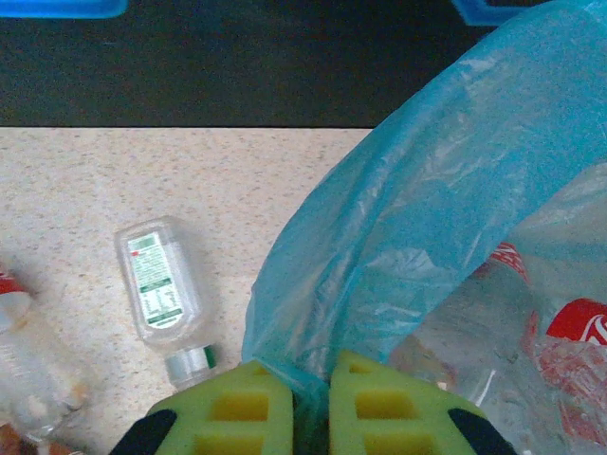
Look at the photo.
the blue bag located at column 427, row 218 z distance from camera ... 9.7 centimetres
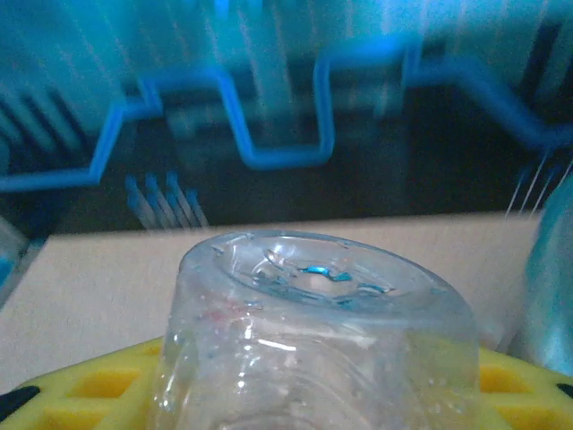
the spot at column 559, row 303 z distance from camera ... 22.4 centimetres
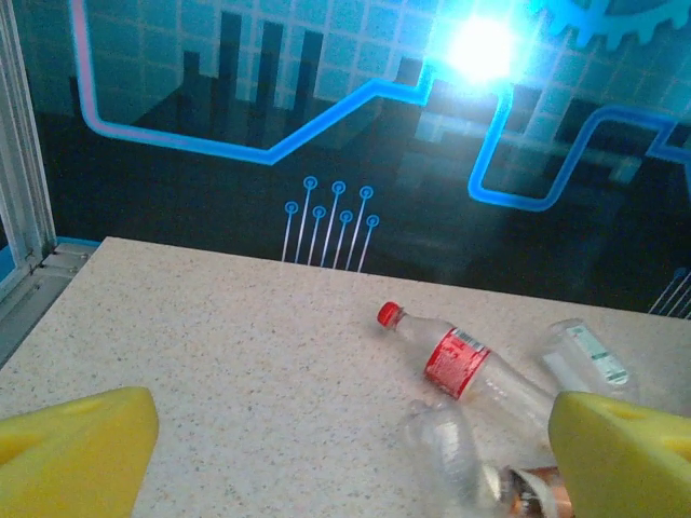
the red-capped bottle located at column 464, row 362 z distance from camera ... 42.1 centimetres
